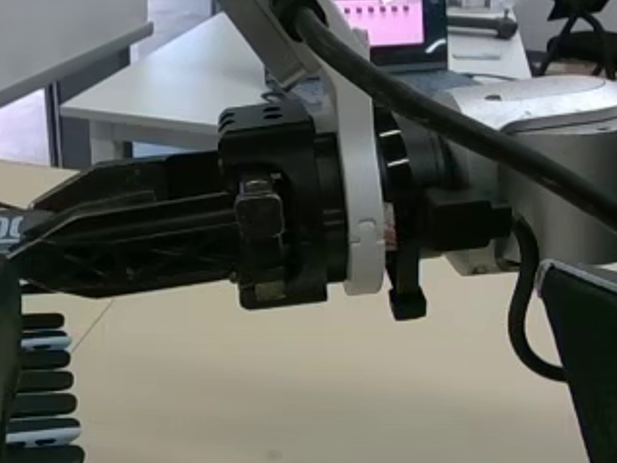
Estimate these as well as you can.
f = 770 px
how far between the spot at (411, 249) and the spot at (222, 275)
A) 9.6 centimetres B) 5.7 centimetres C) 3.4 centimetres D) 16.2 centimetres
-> B
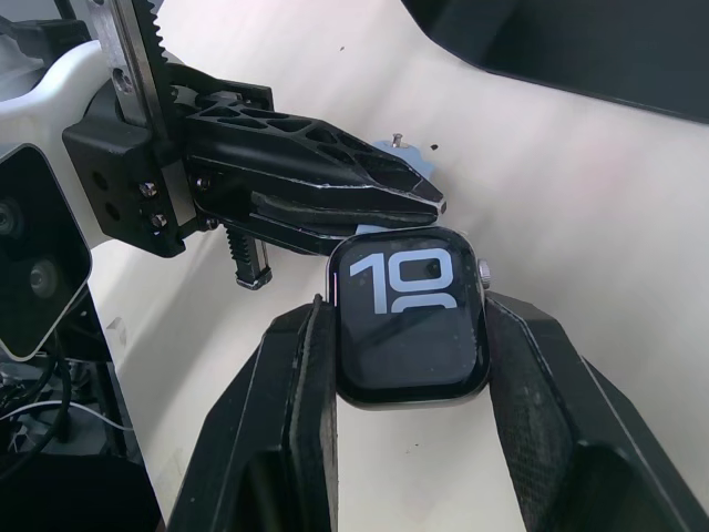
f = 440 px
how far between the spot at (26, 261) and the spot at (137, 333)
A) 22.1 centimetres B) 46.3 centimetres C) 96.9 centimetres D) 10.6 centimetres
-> A
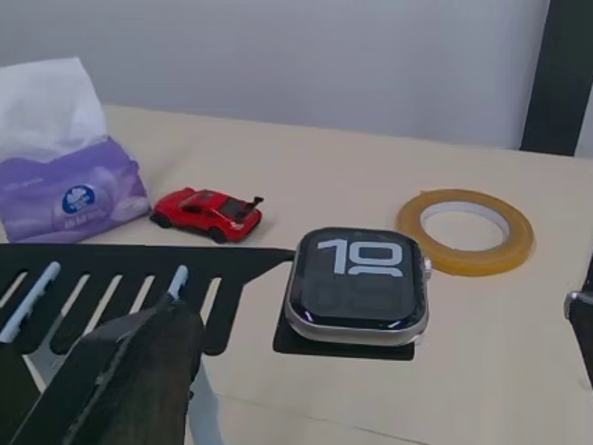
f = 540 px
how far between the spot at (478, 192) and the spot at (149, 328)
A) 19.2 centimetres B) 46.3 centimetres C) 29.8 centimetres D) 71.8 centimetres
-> B
